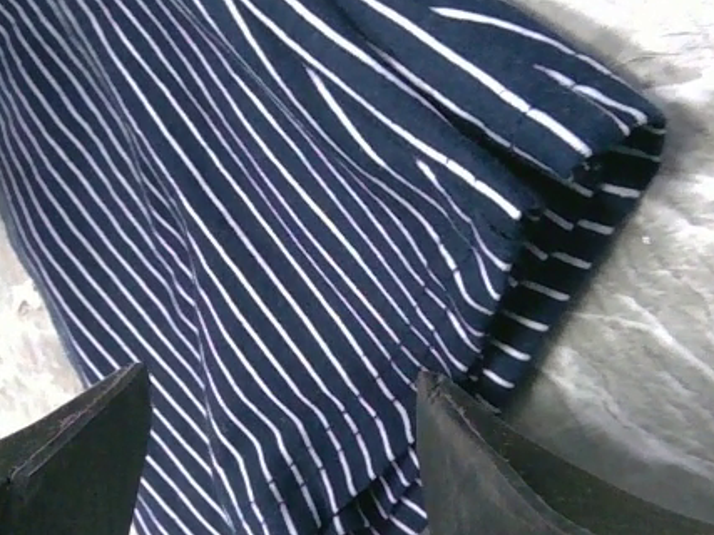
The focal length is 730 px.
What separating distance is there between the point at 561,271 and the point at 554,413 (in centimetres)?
2.8

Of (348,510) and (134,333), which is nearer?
(348,510)

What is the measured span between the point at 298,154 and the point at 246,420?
0.068m

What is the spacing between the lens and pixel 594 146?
109 millimetres

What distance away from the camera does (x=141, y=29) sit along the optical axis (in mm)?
191

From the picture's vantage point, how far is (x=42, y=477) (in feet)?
0.283

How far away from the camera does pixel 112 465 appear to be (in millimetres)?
117

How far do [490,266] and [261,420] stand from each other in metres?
0.080

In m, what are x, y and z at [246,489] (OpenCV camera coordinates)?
(-0.028, 0.056, 0.181)

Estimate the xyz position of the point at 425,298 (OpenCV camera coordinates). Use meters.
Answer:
(0.013, 0.006, 0.142)

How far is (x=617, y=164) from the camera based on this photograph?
114 millimetres

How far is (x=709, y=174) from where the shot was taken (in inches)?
4.25

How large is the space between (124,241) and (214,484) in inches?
3.06

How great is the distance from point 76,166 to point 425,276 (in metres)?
0.140

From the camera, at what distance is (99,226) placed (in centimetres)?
22.5

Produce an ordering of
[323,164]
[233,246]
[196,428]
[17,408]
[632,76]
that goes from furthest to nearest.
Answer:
[17,408] > [196,428] > [233,246] > [323,164] > [632,76]

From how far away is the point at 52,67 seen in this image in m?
0.228

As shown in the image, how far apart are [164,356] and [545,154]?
5.36 inches

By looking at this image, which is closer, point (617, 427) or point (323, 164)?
point (617, 427)

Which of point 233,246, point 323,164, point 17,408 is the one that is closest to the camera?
point 323,164

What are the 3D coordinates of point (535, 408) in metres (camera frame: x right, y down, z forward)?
(0.033, 0.027, 0.138)

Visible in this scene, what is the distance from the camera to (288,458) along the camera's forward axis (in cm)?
17.3
